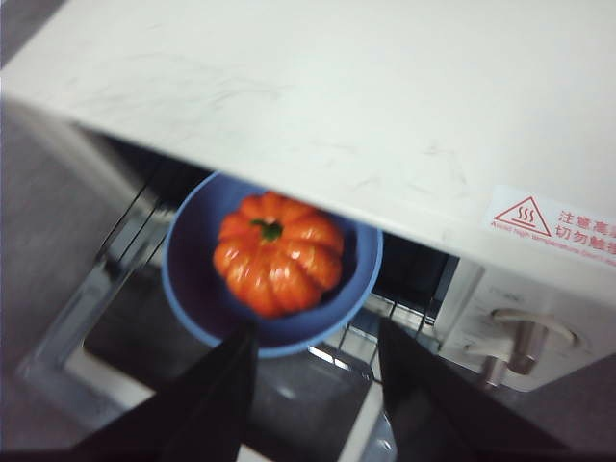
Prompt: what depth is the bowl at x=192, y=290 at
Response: 26.6 centimeters.

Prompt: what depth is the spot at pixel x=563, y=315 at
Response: 17.7 centimeters.

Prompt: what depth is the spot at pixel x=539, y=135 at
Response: 18.5 centimeters.

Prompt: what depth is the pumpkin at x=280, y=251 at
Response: 25.1 centimeters.

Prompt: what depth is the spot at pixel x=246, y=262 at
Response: 25.3 centimeters.

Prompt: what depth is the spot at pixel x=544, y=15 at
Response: 21.4 centimeters.

